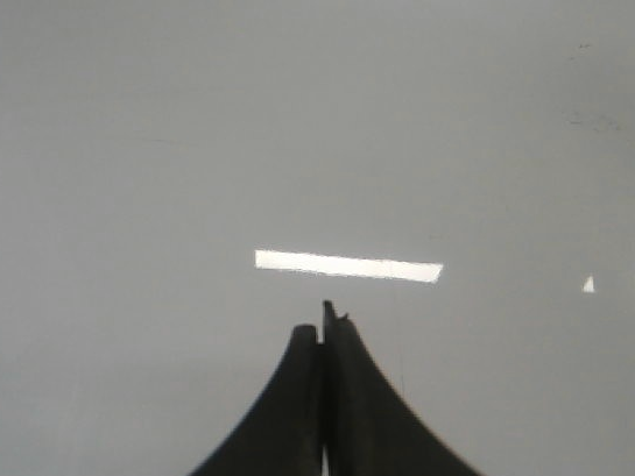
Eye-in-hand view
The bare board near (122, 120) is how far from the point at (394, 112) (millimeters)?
About 185 millimeters
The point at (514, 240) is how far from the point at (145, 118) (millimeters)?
About 262 millimeters
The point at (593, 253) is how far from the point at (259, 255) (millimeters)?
About 220 millimeters
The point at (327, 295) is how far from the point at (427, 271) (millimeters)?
About 67 millimeters
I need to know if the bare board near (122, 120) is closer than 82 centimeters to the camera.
Yep
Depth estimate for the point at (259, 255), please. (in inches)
About 14.9 inches
